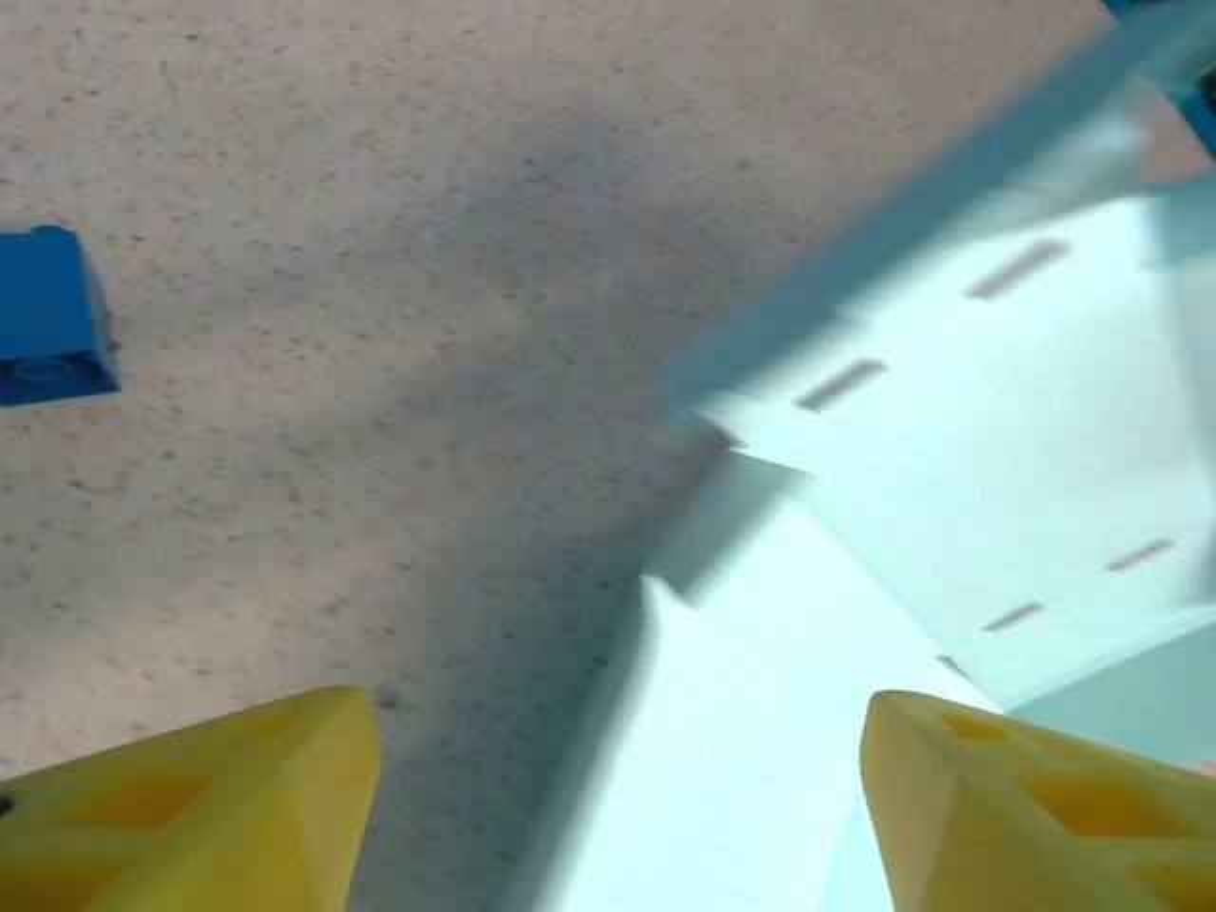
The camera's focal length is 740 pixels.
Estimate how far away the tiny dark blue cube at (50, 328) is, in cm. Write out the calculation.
Real size ≈ 5.0 cm
Opposite edges: (36, 226), (60, 399)
Size in the image = sqrt((60 - 36)^2 + (399 - 226)^2) = 175 px
Distance from the camera = focal length * real size / size in the image = 740 * 5.0 / 175 = 21.1 cm
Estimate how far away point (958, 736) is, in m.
0.076
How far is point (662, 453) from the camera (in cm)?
29.3
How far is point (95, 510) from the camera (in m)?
0.220
